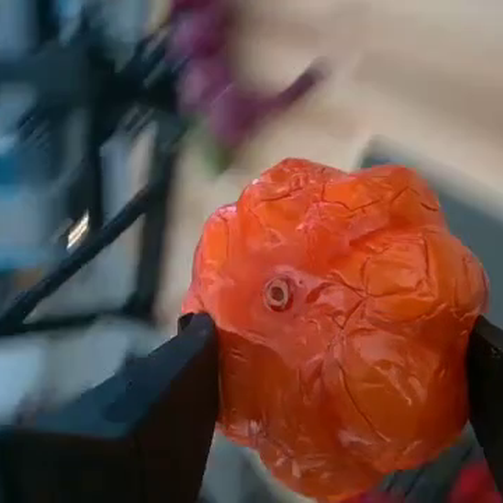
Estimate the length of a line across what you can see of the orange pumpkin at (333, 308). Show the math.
True span ≈ 7.1 cm
Edge pixels: (268, 169), (407, 467)
Apparent span = sqrt((407 - 268)^2 + (467 - 169)^2) = 329 px
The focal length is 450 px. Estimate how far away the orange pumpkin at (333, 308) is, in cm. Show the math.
Depth = focal length * true span / apparent span = 450 * 7.1 / 329 = 9.7 cm
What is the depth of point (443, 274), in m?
0.088
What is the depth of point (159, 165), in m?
0.684
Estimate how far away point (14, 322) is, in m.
0.647
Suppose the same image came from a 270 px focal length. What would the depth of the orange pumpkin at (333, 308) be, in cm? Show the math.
Depth = focal length * true span / apparent span = 270 * 7.1 / 329 = 5.8 cm
